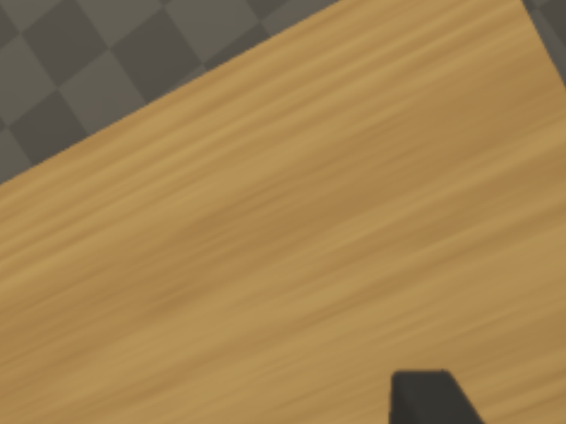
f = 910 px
Question: From this vantage point, how far off is the spot at pixel (125, 228), in cm? A rough figure will do.
Answer: 25

Question: Looking at this photo, what's the depth of the spot at pixel (265, 73), in cm? A rough figure will do.
Answer: 24

Question: Find the distance between the spot at pixel (226, 13) and the camera. Give it in cm. A rough figure will do.
Answer: 24

Question: camera to the spot at pixel (255, 391) distance pls
Give it in cm. A rough figure will do.
Answer: 25

Question: For the log: distance between the spot at pixel (265, 73) and the spot at pixel (125, 228), in cm? A rough figure will do.
Answer: 6

